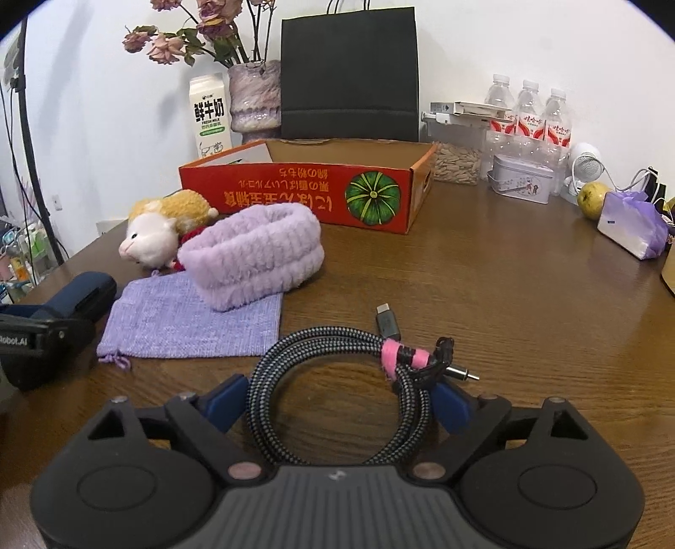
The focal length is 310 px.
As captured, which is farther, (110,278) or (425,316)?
(110,278)

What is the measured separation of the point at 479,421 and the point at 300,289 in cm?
18.5

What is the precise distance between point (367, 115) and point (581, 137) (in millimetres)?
450

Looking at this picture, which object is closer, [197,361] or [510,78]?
[197,361]

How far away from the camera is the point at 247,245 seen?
19.5 centimetres

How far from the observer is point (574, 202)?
0.462 metres

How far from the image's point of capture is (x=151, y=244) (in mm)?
253

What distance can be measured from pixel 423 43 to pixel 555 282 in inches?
20.82

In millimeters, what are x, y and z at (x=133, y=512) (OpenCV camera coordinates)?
(-36, 36, 37)

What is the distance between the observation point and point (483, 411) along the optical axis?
8.0 centimetres

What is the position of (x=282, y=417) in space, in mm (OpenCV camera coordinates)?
(-29, 57, 150)

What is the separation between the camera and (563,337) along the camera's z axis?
186mm

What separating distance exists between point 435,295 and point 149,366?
210 millimetres

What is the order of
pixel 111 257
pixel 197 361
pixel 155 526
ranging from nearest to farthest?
pixel 155 526
pixel 197 361
pixel 111 257

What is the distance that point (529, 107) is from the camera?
1.418 feet

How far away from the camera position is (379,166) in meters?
0.489

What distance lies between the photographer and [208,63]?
0.554 m
